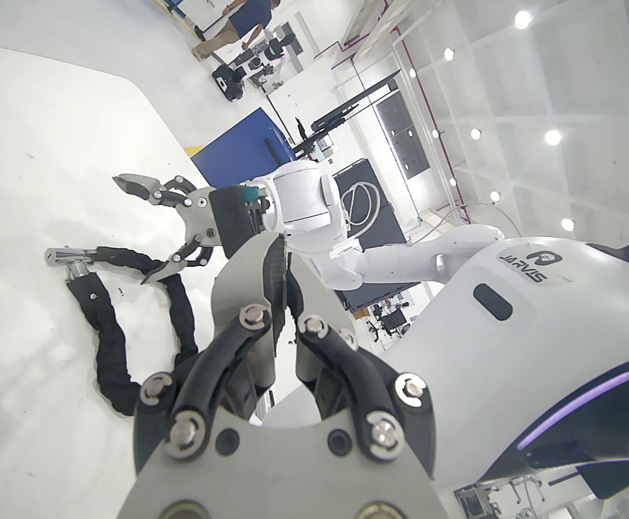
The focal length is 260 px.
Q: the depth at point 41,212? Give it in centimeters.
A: Maybe 26.8cm.
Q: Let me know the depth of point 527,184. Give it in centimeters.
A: That's 523.8cm.
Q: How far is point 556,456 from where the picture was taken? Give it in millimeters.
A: That's 279mm.
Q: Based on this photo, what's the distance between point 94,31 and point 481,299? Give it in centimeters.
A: Approximately 279.8cm.
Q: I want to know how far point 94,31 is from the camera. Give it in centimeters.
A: It's 159.9cm away.
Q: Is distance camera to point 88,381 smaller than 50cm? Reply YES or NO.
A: YES
